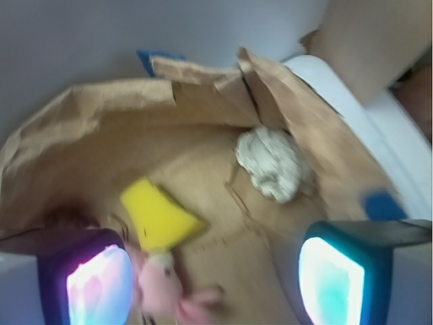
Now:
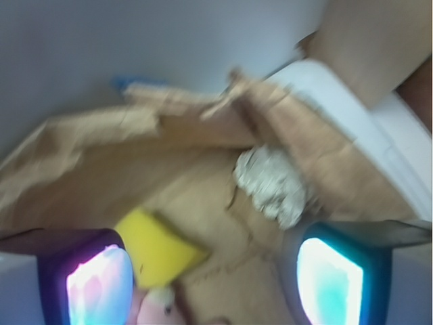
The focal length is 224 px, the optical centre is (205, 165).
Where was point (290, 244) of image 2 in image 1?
[284, 222]
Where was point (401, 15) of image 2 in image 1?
[397, 17]
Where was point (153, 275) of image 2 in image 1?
[155, 239]
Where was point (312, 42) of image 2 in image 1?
[313, 41]
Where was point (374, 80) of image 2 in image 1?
[370, 76]
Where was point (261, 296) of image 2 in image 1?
[253, 267]
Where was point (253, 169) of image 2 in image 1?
[253, 149]
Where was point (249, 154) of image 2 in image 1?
[249, 134]
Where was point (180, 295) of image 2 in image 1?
[179, 262]
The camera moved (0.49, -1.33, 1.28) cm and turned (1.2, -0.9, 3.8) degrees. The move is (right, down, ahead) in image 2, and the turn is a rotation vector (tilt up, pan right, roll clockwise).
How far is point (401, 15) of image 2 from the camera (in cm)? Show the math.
In image 1: (397, 17)
Lens distortion: too large to triangulate
Depth by eye ≈ 10.7 cm
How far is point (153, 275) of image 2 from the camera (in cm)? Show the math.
In image 1: (155, 239)
Lens distortion: small
With the camera's turn undone = (155, 239) rotated by (-1.2, 0.9, -3.8) degrees = (164, 247)
Shift in y = 247 - 275 = -28 px
Pixels from centre = 247 - 165 = 82 px
Depth = (focal length × move down - pixels from centre × move ahead) / shift = (224 × (-1.33) - 82 × 1.28) / (-28) = (-297.92 - 104.96) / (-28) = -402.88 / (-28) = 14.4 cm
